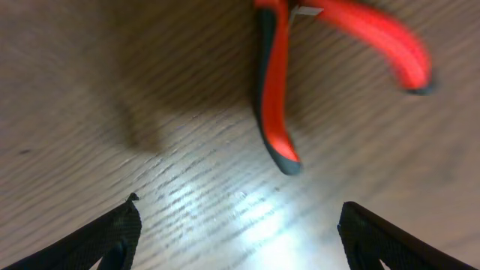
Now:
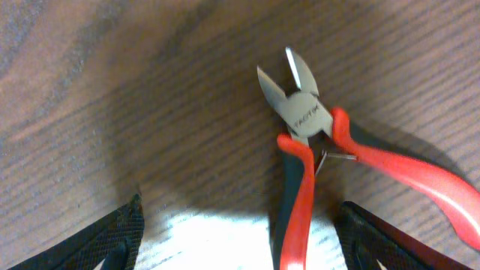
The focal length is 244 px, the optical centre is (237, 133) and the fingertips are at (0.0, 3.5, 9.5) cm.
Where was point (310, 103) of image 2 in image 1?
out of view
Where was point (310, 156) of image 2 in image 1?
[282, 9]
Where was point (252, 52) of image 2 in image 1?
out of view
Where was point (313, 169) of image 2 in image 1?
[286, 23]
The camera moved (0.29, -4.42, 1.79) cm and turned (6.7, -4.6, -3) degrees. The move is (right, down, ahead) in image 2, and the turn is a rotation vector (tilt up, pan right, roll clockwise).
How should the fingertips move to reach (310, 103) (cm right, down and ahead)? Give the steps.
In image 1: out of view, so can't triangulate
Depth: about 8.2 cm
Right of the camera = (x - centre x) * depth / focal length = (310 - 237) * 8.2 / 244 = 2.5 cm
Down from the camera = (y - centre y) * depth / focal length = (103 - 133) * 8.2 / 244 = -1.0 cm
From the fingertips = (right, down, depth) - fingertips = (2.5, -1.0, 8.2) - (0.0, 3.5, 9.5) = (2.5, -4.5, -1.3) cm
Would closing now pinch that exact spot? no
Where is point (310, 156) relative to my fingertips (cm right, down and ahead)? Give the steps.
In image 1: (282, 9)
Lens distortion: small
With the camera's turn undone = (282, 9) rotated by (-6.7, 4.6, 3) degrees = (305, 44)
Parallax in y = 44 - 156 = -112 px
Pixels from centre = 44 - 133 = -89 px
Depth = (focal length * move down - pixels from centre * move ahead) / parallax = (244 * (-4.42) - (-89) * 1.79) / (-112) = (-1078.48 - (-159.31)) / (-112) = -919.17 / (-112) = 8.2 cm
Right of the camera = (x - centre x) * depth / focal length = (310 - 237) * 8.2 / 244 = 2.5 cm
Down from the camera = (y - centre y) * depth / focal length = (156 - 133) * 8.2 / 244 = 0.8 cm
From the fingertips = (right, down, depth) - fingertips = (2.5, 0.8, 8.2) - (0.0, 3.5, 9.5) = (2.5, -2.7, -1.3) cm
Would closing now pinch that exact spot? no
